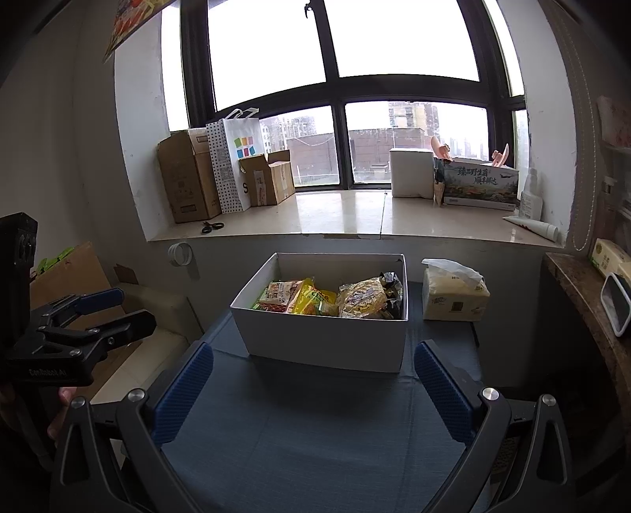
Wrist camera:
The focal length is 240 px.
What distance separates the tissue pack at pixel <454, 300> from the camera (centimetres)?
Seen from the camera, the tissue pack at pixel <454, 300> lies at a depth of 41.3 cm.

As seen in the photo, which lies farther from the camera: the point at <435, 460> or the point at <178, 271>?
Given the point at <435, 460> and the point at <178, 271>, the farther one from the lens is the point at <178, 271>.

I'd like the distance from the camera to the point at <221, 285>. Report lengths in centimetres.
From the viewpoint of this photo, the point at <221, 285> is 81.6 cm away.

